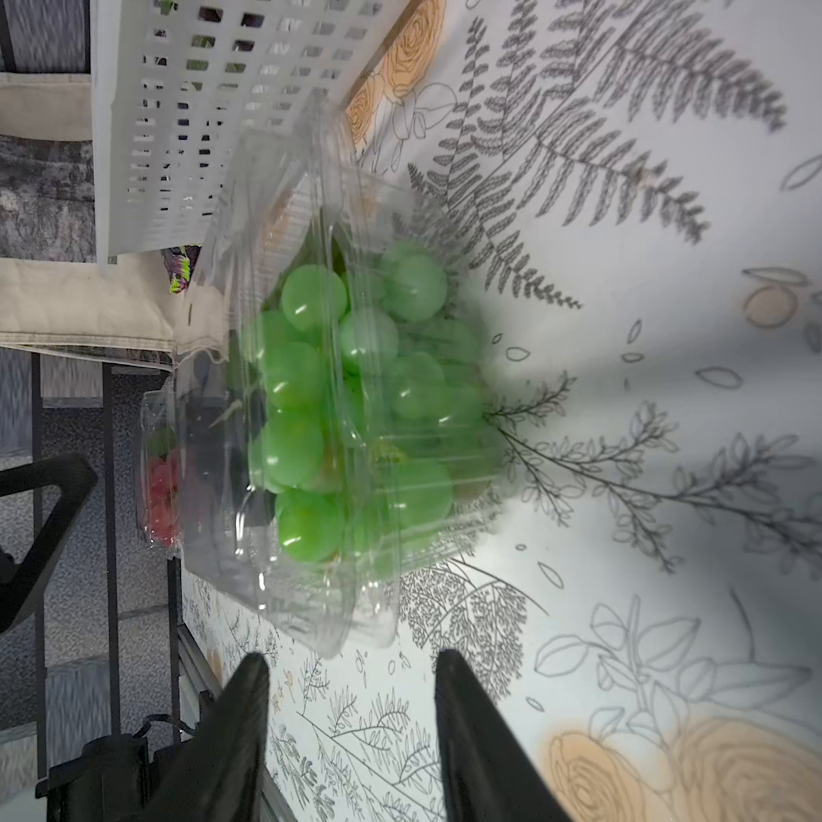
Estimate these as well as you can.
The fingertips lie closer to one of the white perforated plastic basket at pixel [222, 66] and the leaf at pixel [560, 655]: the leaf.
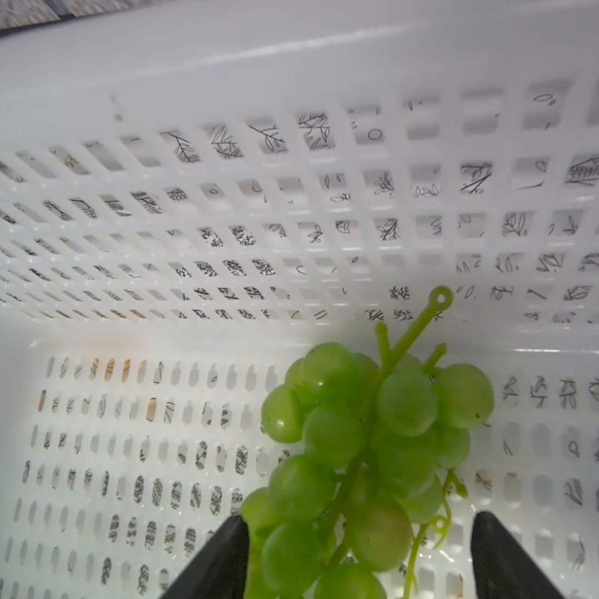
The fingertips lie closer to one of the green-grape punnet and the white perforated plastic basket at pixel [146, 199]: the green-grape punnet.
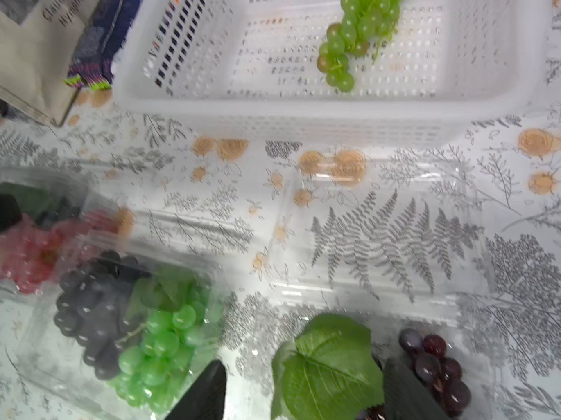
The fingertips lie closer to one of the white perforated plastic basket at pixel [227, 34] and the green leaf at pixel [331, 376]: the green leaf.
